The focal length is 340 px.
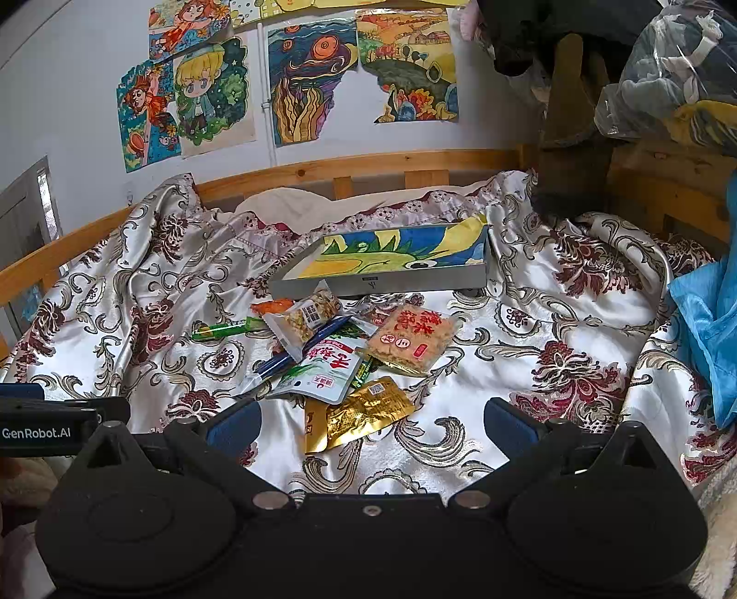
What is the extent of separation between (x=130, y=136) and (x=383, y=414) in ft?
3.935

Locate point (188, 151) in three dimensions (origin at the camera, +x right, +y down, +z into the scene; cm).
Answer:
(-57.2, -51.9, 86.6)

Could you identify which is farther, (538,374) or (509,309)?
(509,309)

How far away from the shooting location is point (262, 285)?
1.988 feet

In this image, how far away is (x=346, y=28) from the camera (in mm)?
703

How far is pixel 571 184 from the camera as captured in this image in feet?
1.560

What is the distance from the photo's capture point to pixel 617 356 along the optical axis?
29.7 cm

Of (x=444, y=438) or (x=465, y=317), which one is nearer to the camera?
(x=444, y=438)

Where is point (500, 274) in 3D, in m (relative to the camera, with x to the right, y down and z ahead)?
(0.201, -0.069, 0.512)

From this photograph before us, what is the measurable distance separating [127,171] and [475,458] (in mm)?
1276

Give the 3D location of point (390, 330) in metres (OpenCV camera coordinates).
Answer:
(0.021, 0.013, 0.396)

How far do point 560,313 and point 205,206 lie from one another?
3.064 feet

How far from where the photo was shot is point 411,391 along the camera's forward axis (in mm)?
333

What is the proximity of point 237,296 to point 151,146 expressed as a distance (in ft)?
2.486

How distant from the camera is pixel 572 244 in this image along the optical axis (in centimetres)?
47.5

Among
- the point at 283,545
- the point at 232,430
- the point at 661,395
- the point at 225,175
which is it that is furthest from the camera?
the point at 225,175

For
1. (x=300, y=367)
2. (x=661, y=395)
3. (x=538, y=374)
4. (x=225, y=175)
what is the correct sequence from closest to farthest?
(x=661, y=395) → (x=538, y=374) → (x=300, y=367) → (x=225, y=175)

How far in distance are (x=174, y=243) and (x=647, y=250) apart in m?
0.891

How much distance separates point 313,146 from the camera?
34.51 inches

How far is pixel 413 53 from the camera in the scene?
737 millimetres

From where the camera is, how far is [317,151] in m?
0.884

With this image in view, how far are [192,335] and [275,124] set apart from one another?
27.60 inches

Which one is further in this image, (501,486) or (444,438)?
(444,438)
